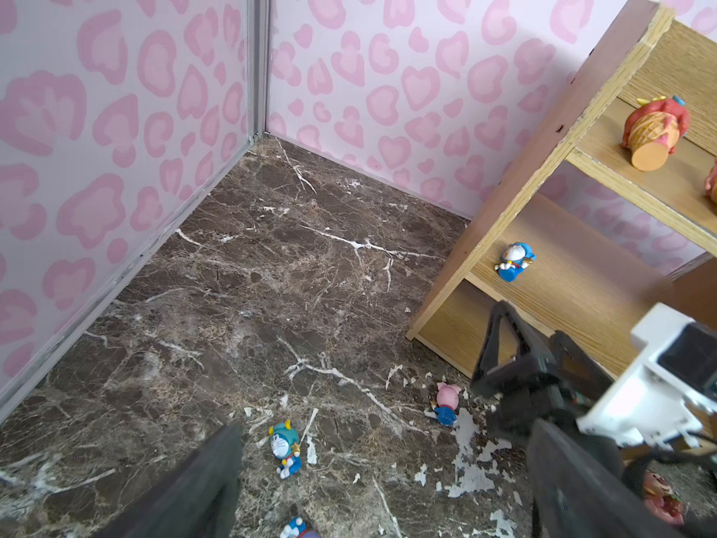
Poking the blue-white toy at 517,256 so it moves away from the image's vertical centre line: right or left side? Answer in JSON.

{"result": "left"}

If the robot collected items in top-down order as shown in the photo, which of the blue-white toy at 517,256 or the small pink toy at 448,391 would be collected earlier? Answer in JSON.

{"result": "the blue-white toy"}

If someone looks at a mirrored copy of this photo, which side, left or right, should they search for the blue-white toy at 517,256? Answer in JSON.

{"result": "left"}

